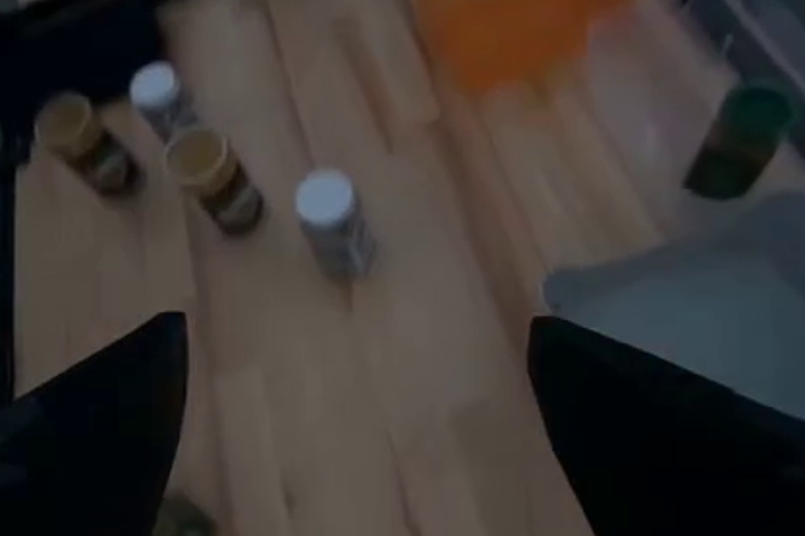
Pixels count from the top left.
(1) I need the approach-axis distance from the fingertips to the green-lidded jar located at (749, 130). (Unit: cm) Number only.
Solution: 32.0
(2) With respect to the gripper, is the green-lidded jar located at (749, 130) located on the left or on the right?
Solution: right
